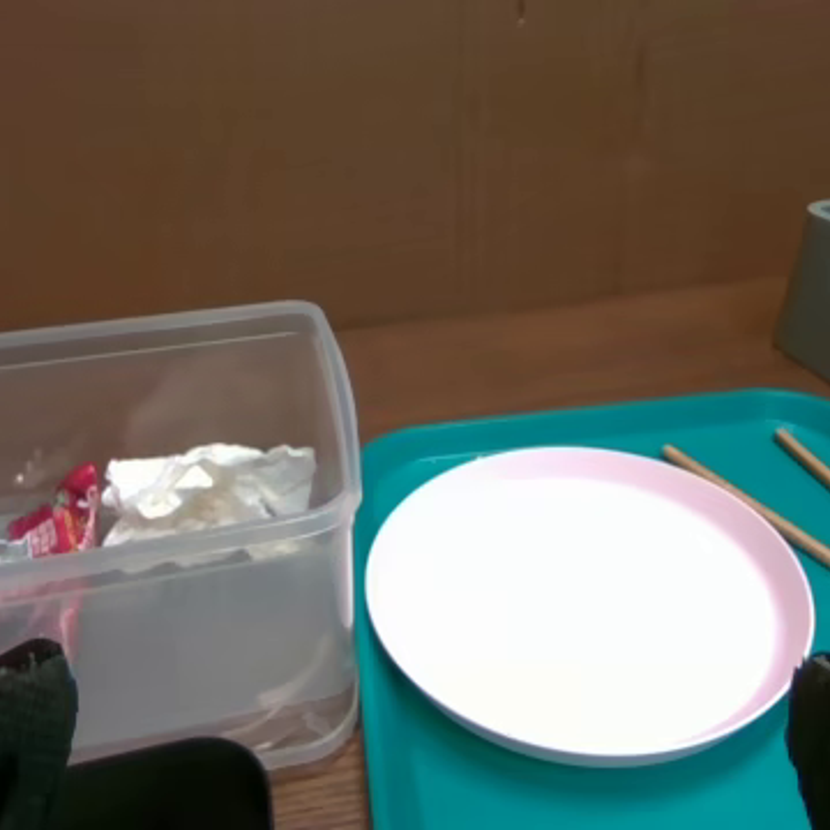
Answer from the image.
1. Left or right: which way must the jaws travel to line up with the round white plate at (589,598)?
right
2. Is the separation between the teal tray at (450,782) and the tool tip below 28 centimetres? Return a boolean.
true
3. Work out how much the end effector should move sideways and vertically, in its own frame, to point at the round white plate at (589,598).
0.068 metres to the right / 0.148 metres down
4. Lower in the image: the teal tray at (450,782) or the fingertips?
the teal tray at (450,782)
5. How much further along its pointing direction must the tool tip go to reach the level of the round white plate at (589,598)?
0.195 metres
